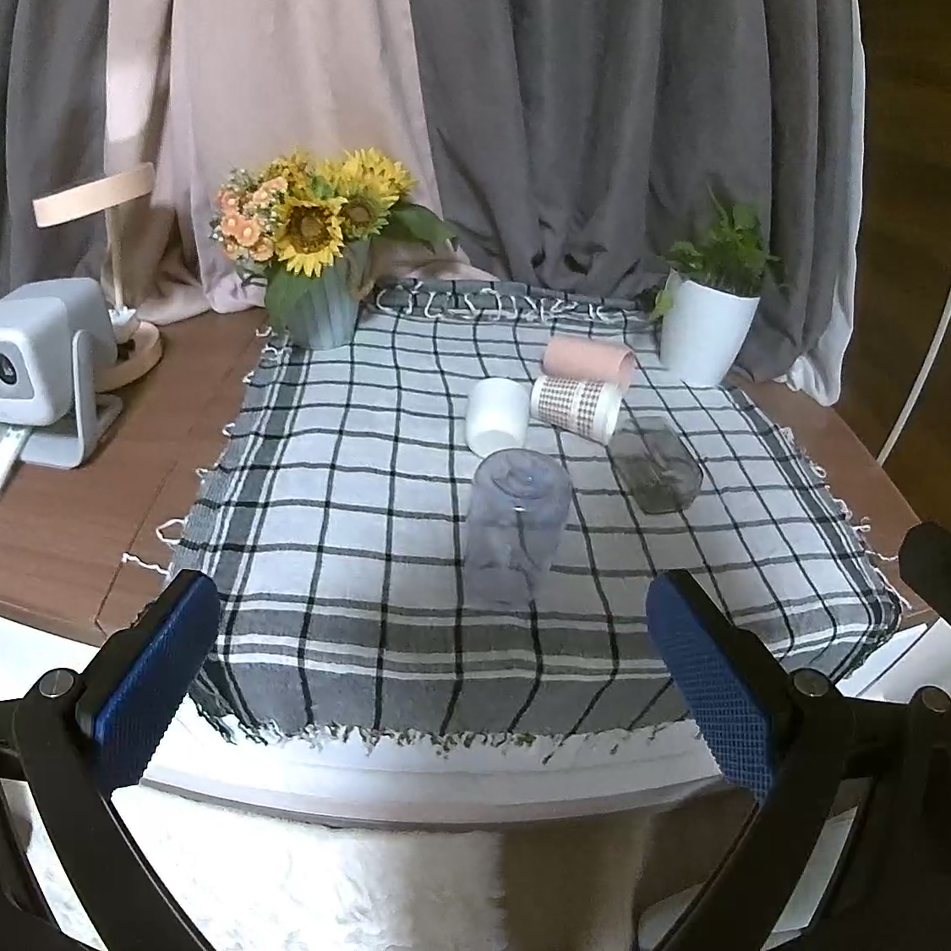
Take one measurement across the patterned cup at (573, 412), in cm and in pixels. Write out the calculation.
True size ≈ 5.7 cm
Opposite edges: (569, 431), (581, 380)
Apparent size = √((581 - 569)² + (431 - 380)²) = 52 px
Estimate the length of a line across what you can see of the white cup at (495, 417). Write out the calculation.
True size ≈ 6.4 cm
Opposite edges: (466, 416), (529, 419)
Apparent size = √((529 - 466)² + (419 - 416)²) = 63 px
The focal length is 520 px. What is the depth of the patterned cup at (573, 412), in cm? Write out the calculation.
Distance from the camera = focal length · true size / apparent size = 520 · 5.7 / 52 = 57.0 cm
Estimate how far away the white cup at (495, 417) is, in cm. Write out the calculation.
Distance from the camera = focal length · true size / apparent size = 520 · 6.4 / 63 = 52.8 cm
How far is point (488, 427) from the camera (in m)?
0.50
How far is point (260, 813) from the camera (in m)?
0.72
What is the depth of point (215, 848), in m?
0.64
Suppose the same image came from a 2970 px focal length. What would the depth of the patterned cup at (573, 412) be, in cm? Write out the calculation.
Distance from the camera = focal length · true size / apparent size = 2970 · 5.7 / 52 = 325.6 cm
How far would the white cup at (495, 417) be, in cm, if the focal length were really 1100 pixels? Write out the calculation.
Distance from the camera = focal length · true size / apparent size = 1100 · 6.4 / 63 = 111.7 cm
